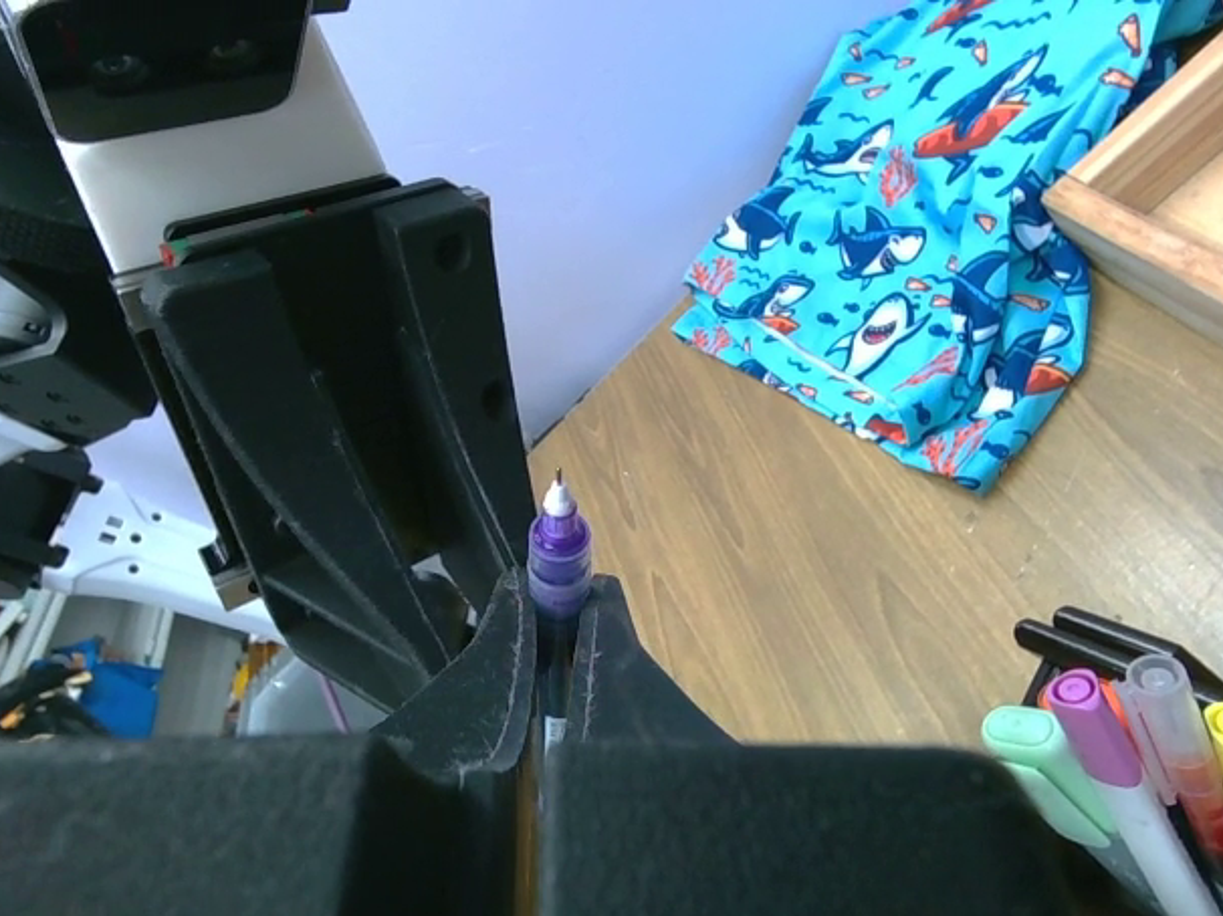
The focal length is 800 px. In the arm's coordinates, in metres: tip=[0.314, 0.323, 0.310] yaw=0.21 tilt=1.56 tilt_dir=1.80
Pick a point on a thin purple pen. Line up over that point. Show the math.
Thin purple pen: at (560, 555)
Spot straight below the gripper: (1098, 867)
Offset right in the picture: about 0.022 m, after correcting for the viewing angle (in raw pixels, the point is left of the landing spot)
Offset up in the picture: about -0.013 m, after correcting for the viewing angle (in raw pixels, the point is above the landing spot)
Picture right, in the arm's axes = (cos(yaw), sin(yaw)) = (cos(0.21), sin(0.21)) = (0.978, 0.208)
Picture up, in the arm's axes = (-sin(yaw), cos(yaw)) = (-0.208, 0.978)
Move = offset right * picture right + offset up * picture up = 0.022 * (0.978, 0.208) + (-0.013) * (-0.208, 0.978) = (0.024, -0.008) m
Target = tip + move = (0.314, 0.323) + (0.024, -0.008) = (0.338, 0.315) m
Distance to move = sqrt(0.024^2 + (-0.008)^2) = 0.025 m
Lined up to begin with (within 0.02 m)? 0.025 >= 0.02, so no
